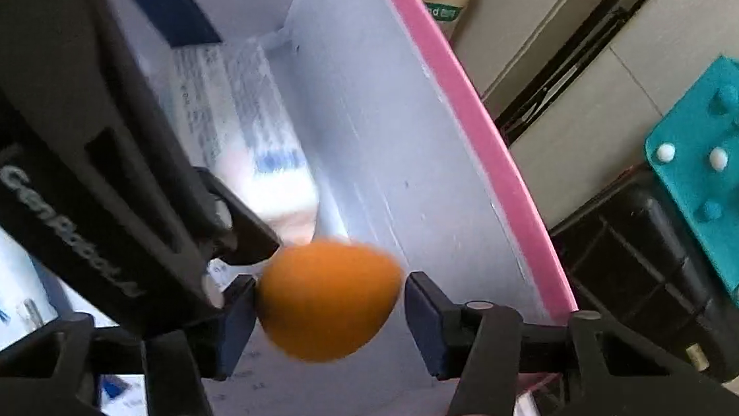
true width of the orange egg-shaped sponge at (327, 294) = 0.042 m
